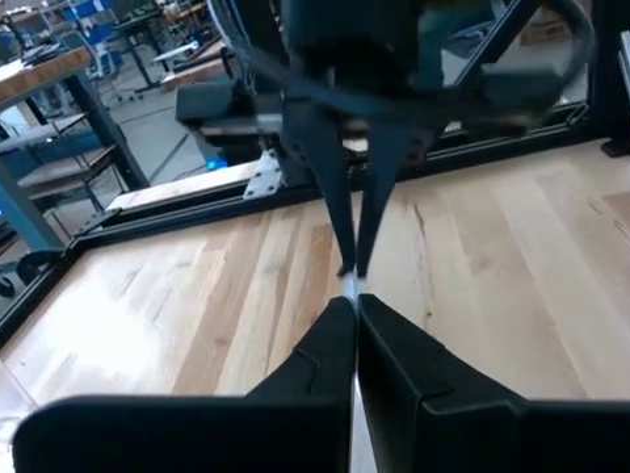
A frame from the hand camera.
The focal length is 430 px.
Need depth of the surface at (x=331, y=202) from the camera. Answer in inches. 8.3 in
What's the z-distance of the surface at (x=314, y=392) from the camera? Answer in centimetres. 5.9 cm
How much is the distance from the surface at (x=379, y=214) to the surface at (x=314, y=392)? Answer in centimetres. 15.7 cm
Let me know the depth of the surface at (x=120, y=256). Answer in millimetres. 617 mm
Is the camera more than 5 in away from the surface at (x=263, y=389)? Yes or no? No
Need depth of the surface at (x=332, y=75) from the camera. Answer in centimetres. 19.2 cm
